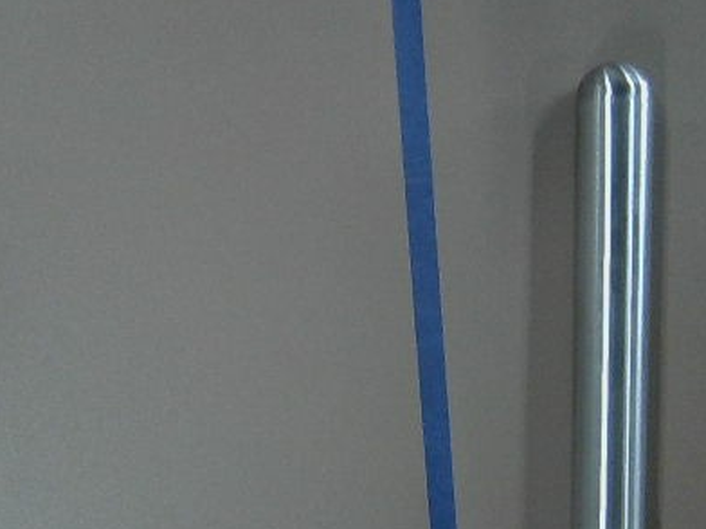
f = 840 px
Prompt: the camera and the surface at (x=0, y=227) less than 20 cm apart? Answer yes or no.
Response: no

Prompt: What depth would a depth sensor at the camera report for the surface at (x=218, y=94) (cm)? Roughly is fine.
Response: 29 cm

Prompt: What depth does the camera see the surface at (x=496, y=506) at (cm)? Roughly is fine.
Response: 31 cm

Prompt: What is the distance between the camera and the surface at (x=694, y=114) (cm)? Roughly is fine.
Response: 30 cm

